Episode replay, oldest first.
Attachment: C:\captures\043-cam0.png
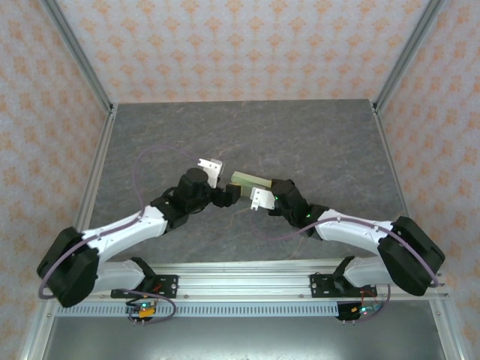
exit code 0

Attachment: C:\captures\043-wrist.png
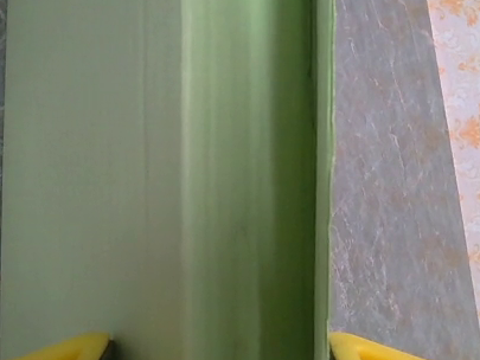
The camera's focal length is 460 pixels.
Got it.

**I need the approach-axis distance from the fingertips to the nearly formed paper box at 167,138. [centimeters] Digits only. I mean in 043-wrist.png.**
1.0

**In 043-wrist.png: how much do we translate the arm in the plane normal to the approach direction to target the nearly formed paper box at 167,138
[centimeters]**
left by 0.9, up by 4.3

